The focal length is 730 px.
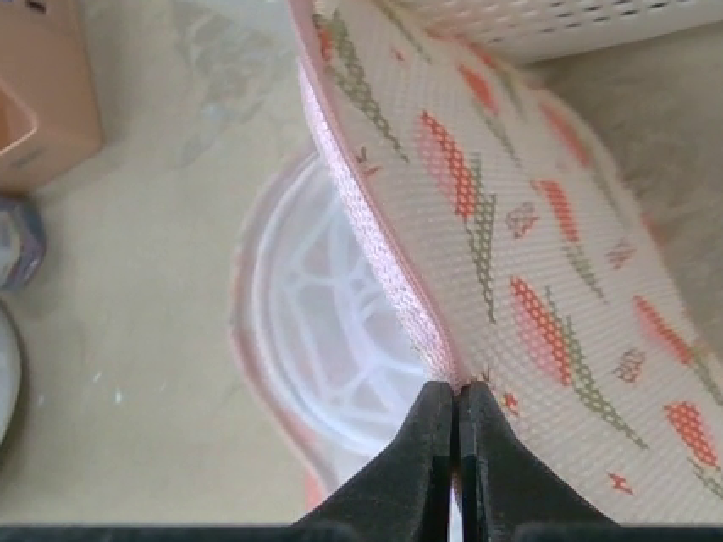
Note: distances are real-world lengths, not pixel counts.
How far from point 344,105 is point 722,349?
181 millimetres

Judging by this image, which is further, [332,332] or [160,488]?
[160,488]

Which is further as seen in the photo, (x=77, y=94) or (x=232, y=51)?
(x=77, y=94)

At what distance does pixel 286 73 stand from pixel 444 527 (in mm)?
344

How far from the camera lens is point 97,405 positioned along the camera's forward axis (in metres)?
0.46

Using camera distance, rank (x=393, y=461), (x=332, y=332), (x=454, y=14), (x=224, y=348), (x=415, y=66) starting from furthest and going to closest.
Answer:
(x=224, y=348), (x=332, y=332), (x=454, y=14), (x=415, y=66), (x=393, y=461)

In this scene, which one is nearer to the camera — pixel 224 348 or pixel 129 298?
pixel 224 348

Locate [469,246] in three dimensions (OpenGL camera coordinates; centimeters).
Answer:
(2.5, 0.6, -16.9)

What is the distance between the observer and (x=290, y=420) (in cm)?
33.9

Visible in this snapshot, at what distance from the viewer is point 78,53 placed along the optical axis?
0.47 meters

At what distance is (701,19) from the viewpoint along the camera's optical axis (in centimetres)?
25.9

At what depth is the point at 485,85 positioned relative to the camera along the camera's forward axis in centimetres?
23.7

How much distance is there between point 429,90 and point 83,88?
12.96 inches

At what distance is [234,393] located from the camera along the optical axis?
397mm

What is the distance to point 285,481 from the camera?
1.229 ft

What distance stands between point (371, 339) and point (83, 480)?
0.23 m

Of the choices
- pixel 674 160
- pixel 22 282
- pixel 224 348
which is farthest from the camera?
pixel 22 282

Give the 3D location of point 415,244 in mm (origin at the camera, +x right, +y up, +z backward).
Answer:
(12, 5, -155)

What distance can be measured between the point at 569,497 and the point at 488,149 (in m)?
0.13

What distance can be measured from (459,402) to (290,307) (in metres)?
0.23

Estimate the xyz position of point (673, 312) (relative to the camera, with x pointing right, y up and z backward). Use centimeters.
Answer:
(10.7, -1.4, -23.9)

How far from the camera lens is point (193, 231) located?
1.382 ft

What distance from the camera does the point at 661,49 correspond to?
0.28 metres
